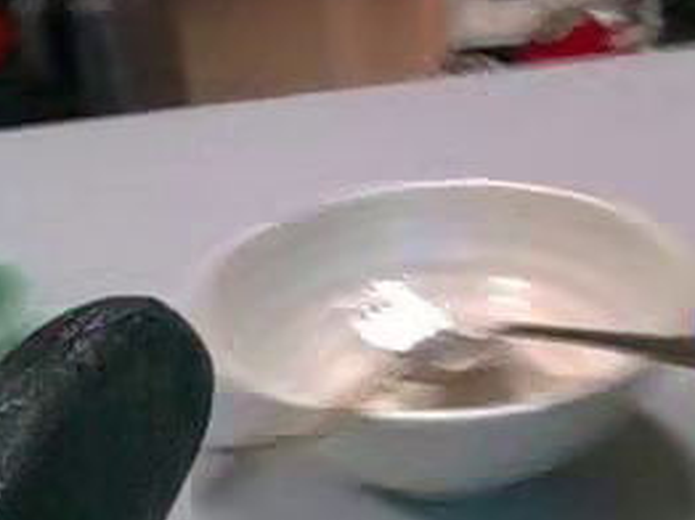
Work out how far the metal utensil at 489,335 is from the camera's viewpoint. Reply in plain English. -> I'd say 0.369m.
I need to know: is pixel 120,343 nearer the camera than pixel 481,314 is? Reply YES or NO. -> YES
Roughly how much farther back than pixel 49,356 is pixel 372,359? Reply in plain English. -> Pixel 372,359 is 0.300m farther back.
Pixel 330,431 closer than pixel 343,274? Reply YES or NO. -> YES
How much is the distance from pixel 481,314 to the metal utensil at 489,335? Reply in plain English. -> approx 0.025m
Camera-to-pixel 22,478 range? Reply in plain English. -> Looks like 0.071m.
